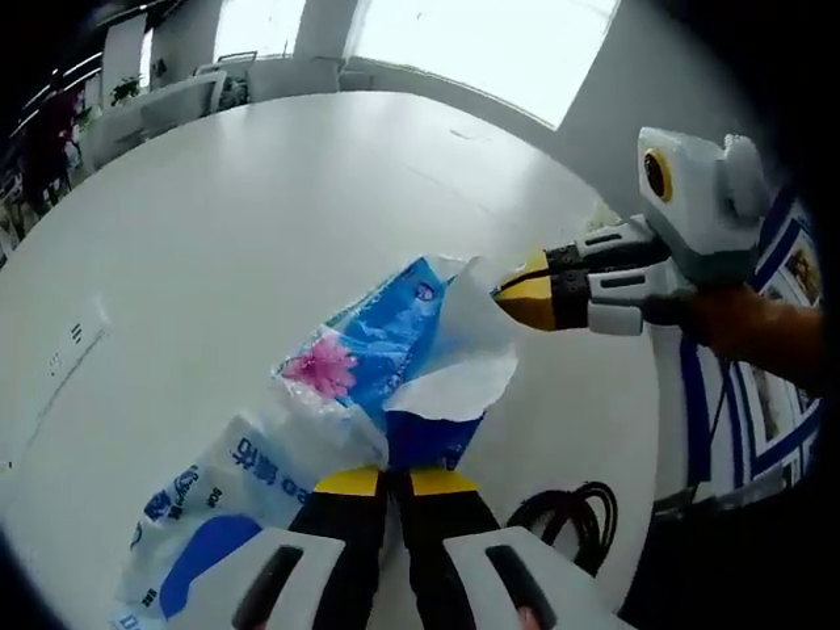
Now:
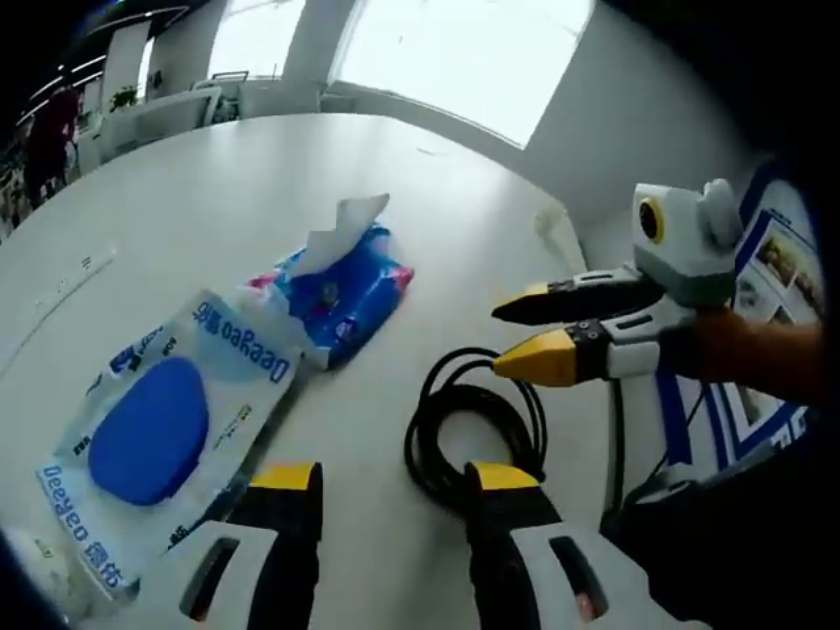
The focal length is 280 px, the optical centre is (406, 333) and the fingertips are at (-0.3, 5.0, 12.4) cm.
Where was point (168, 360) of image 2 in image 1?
[219, 517]
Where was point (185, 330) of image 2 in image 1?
[229, 476]
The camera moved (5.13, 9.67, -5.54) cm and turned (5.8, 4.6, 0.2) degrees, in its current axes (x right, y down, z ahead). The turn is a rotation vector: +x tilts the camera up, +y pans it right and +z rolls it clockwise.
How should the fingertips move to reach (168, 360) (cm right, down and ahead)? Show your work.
In image 1: (219, 517)
Lens distortion: too large to triangulate
Depth by eye ~ 14.1 cm
Right of the camera ~ -16.5 cm
Down from the camera ~ 1.9 cm
Offset = (right, down, depth) - fingertips = (-16.5, 1.9, 14.1) - (-0.3, 5.0, 12.4) = (-16.2, -3.1, 1.7) cm
Between the fingers? no
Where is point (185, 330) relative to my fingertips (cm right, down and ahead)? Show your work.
In image 1: (229, 476)
Lens distortion: too large to triangulate
Depth by eye ~ 16.0 cm
Right of the camera ~ -16.4 cm
Down from the camera ~ -0.2 cm
Offset = (right, down, depth) - fingertips = (-16.4, -0.2, 16.0) - (-0.3, 5.0, 12.4) = (-16.1, -5.2, 3.6) cm
Between the fingers? no
